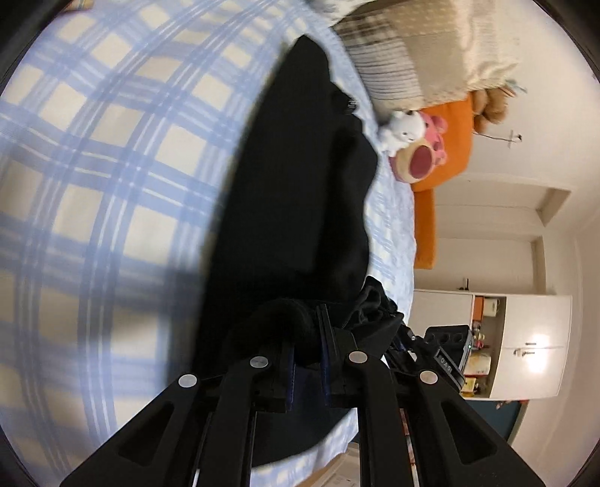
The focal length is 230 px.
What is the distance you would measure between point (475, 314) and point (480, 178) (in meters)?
1.22

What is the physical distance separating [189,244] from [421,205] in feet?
4.30

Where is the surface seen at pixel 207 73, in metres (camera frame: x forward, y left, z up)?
(0.144, 0.082, 0.160)

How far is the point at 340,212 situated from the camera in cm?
26.6

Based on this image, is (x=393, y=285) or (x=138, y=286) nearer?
(x=138, y=286)

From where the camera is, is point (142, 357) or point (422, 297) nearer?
point (142, 357)

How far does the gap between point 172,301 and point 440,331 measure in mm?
367

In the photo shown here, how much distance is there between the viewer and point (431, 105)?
54.3 cm

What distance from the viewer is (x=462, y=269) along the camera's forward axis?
2.21 m

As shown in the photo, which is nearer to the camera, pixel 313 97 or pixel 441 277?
pixel 313 97

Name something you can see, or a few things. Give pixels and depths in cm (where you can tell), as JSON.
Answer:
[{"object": "orange cushion", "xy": [460, 138], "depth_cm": 79.2}, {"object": "large black garment", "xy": [296, 195], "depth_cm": 23.1}, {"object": "white cabinet", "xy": [525, 344]}]

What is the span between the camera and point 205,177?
0.16 meters

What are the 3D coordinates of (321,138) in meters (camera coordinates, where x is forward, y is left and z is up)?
(0.267, -0.027, 0.149)

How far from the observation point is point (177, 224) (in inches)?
5.67

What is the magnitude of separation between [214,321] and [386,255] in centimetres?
55.5

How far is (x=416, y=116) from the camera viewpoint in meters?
0.56

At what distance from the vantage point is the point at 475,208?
5.893 feet

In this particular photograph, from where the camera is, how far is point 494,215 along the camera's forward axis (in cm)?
176.4
